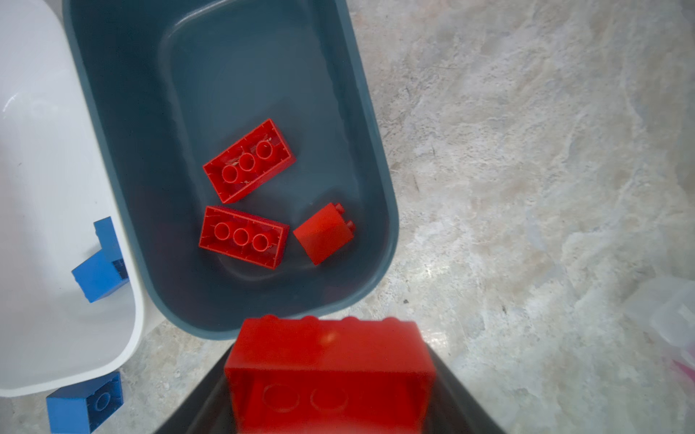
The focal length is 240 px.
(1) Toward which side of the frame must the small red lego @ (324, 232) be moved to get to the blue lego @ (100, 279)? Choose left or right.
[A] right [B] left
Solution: [B]
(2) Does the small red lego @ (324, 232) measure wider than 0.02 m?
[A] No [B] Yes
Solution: [B]
